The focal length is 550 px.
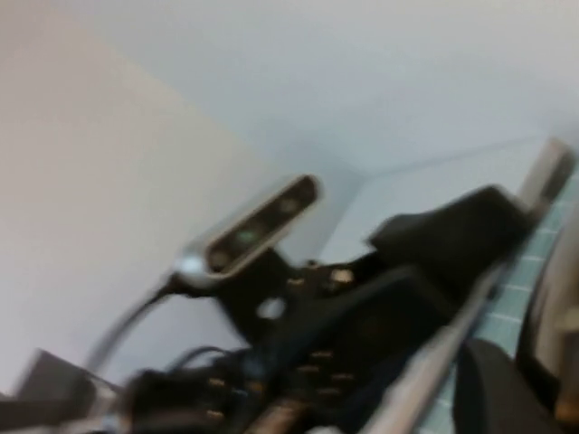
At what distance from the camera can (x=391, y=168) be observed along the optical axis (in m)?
1.06

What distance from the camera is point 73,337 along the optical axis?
3.364ft

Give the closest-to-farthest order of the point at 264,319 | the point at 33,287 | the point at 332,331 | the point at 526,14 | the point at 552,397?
the point at 552,397 < the point at 332,331 < the point at 264,319 < the point at 526,14 < the point at 33,287

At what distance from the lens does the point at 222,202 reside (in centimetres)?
113.4

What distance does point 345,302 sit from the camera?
21.1cm

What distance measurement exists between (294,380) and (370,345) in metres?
0.04

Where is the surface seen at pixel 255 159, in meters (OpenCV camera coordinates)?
(-0.069, -0.148, 1.166)

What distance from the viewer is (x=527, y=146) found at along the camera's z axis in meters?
0.79

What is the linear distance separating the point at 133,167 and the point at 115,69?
0.635 ft

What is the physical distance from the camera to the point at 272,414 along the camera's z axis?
0.24m

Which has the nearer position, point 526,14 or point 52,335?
point 526,14

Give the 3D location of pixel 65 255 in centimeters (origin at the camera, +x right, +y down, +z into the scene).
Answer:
(-41.1, 4.9, 102.1)

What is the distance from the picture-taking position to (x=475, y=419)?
9.9cm

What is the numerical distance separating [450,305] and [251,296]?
113mm

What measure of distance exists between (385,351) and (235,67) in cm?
86.5

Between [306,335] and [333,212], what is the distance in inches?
39.22

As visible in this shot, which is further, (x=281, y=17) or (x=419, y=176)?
(x=419, y=176)

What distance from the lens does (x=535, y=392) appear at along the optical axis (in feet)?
0.32

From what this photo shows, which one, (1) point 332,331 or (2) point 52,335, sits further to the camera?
(2) point 52,335

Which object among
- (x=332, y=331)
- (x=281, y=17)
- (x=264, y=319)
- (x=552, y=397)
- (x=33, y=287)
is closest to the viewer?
(x=552, y=397)

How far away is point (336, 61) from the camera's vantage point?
0.84 m

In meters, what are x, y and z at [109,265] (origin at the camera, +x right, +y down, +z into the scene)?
(-0.339, 0.070, 1.049)

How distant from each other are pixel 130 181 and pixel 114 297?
227mm
